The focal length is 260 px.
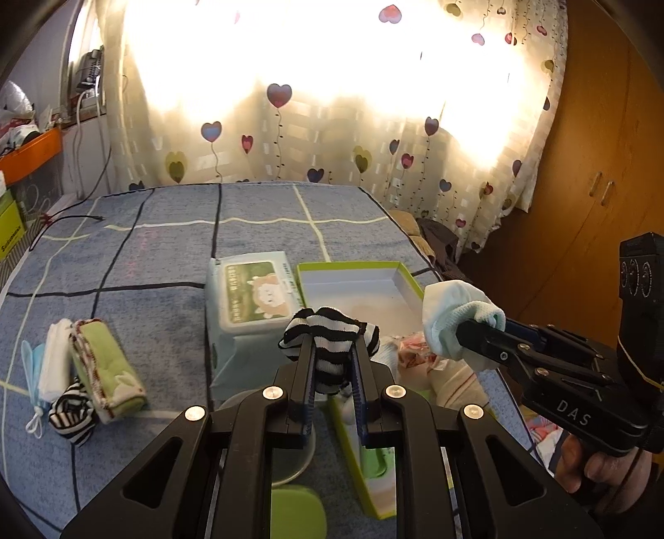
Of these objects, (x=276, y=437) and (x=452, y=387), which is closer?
(x=276, y=437)

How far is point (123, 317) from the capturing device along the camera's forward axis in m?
0.224

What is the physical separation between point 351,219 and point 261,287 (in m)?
0.312

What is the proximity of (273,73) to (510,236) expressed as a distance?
0.958 meters

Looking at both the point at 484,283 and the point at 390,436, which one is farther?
the point at 484,283

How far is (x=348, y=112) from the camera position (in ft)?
1.762

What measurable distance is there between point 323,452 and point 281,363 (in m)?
0.090

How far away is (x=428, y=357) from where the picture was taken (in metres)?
0.226

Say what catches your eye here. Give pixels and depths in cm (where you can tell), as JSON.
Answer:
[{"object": "black-and-white striped sock", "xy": [327, 336], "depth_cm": 11.1}, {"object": "folded green cloth", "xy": [108, 364]}, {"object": "open green-rimmed box", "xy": [357, 269], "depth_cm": 33.8}]

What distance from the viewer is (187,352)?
22.2cm

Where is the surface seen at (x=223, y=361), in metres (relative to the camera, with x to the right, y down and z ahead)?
(-0.083, 0.065, 0.180)

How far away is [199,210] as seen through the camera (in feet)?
1.341

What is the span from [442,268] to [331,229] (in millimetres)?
494

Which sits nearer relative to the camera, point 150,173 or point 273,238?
point 273,238

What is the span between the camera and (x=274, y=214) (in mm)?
441

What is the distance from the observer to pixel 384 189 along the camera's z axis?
27.86 inches

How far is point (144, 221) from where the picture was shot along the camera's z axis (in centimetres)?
35.6

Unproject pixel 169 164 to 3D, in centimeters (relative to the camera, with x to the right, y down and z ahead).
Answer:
(-36.1, -25.6, 45.1)
